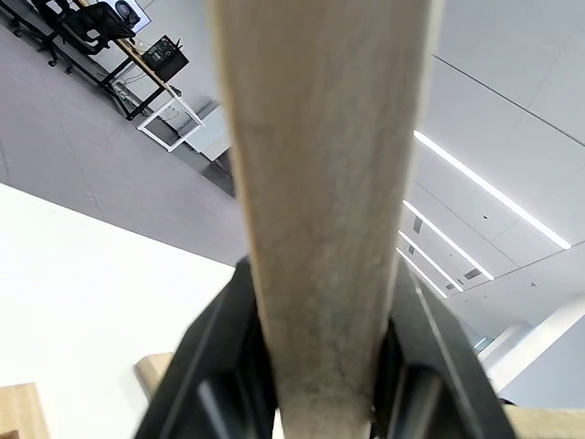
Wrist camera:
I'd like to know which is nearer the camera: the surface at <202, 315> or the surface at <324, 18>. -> The surface at <324, 18>.
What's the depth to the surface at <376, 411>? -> 6.3 cm.
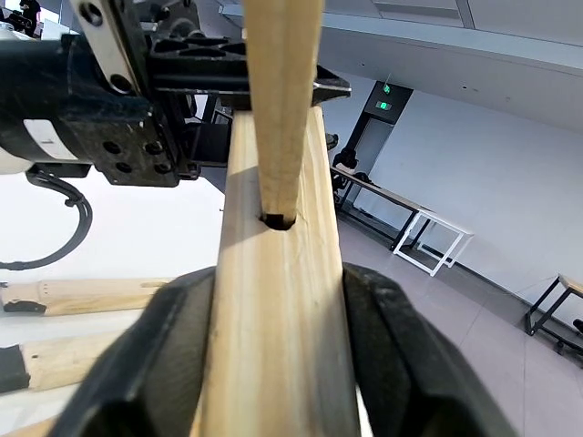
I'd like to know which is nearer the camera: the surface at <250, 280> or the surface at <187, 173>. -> The surface at <250, 280>.
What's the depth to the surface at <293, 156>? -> 6.8 cm.
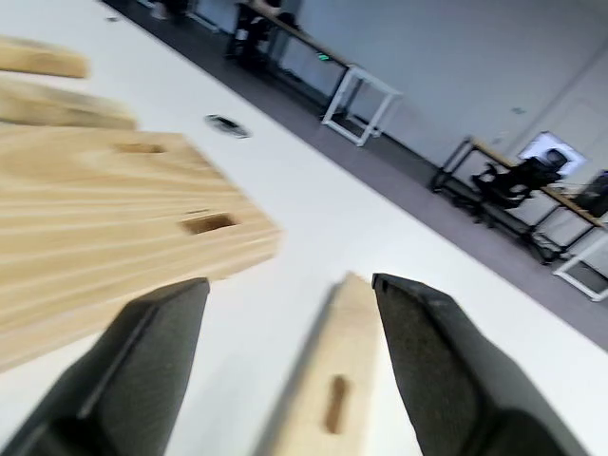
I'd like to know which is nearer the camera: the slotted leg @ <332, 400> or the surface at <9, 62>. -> The slotted leg @ <332, 400>.
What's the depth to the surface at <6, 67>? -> 24.7 cm.
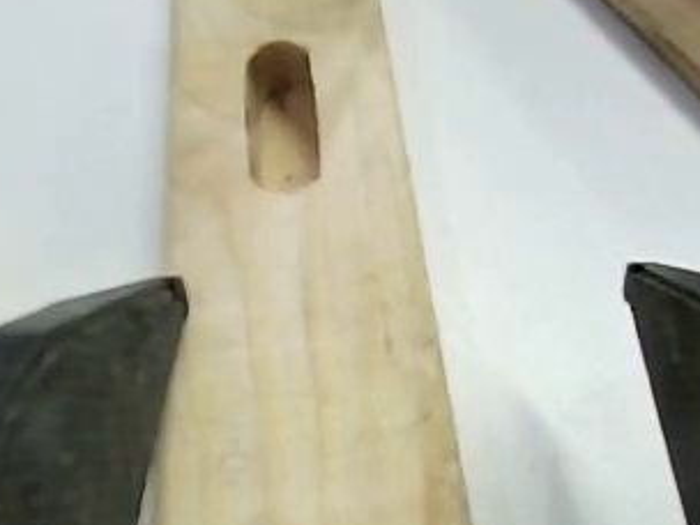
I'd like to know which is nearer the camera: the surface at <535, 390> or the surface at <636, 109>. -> The surface at <535, 390>.
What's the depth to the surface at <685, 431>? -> 8.3 cm.
